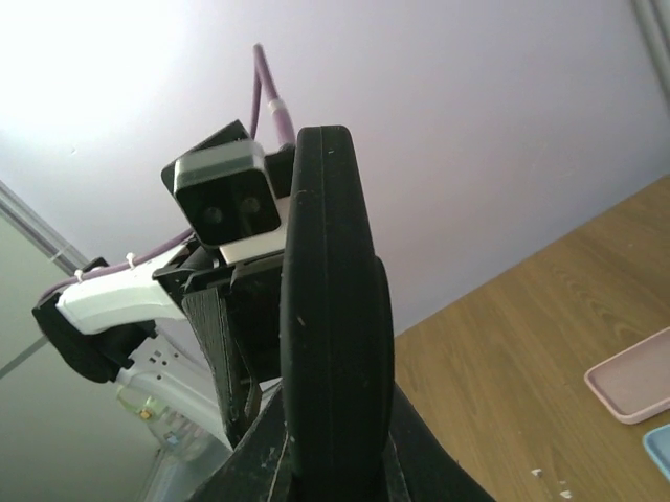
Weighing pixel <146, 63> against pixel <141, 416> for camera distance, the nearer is pixel <146, 63>.
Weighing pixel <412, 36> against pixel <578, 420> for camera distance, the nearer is pixel <578, 420>.
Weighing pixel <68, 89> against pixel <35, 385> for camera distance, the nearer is pixel <68, 89>.
